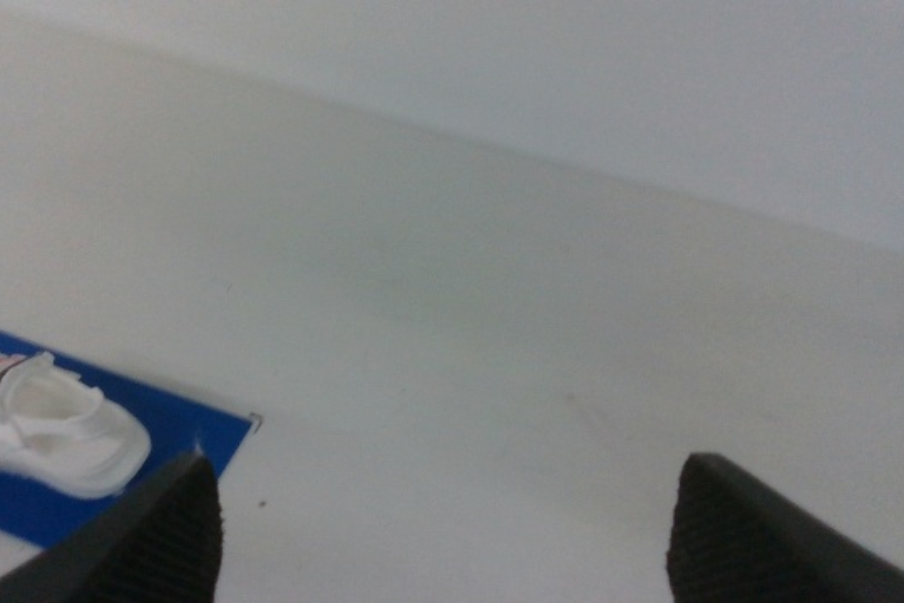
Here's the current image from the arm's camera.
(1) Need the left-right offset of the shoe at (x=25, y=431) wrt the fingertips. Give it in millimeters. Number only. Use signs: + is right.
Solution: -187
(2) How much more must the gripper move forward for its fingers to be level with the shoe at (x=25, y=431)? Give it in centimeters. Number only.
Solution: 21.3
